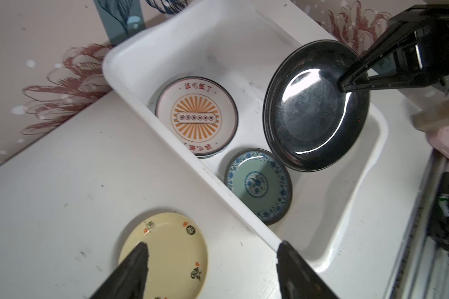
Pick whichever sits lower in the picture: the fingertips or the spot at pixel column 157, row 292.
In the picture, the spot at pixel column 157, row 292 appears lower than the fingertips.
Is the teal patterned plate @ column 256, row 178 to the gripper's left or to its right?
I'm going with right.
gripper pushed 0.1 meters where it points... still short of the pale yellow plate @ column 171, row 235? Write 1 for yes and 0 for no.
1
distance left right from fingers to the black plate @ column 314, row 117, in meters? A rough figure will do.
Approximately 0.14 meters right.
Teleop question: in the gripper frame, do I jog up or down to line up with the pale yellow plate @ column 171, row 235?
You'd move down.
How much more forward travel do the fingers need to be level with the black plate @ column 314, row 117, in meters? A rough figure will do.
That'd be 0.17 meters.
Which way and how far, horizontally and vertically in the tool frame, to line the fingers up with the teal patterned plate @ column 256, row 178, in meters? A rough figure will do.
It's 0.10 meters right and 0.16 meters down.
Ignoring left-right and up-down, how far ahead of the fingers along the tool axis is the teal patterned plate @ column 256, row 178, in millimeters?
Around 276 millimeters forward.
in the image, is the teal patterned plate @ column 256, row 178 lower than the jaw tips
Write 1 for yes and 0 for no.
0.
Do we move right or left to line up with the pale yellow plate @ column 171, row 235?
I'd say left.
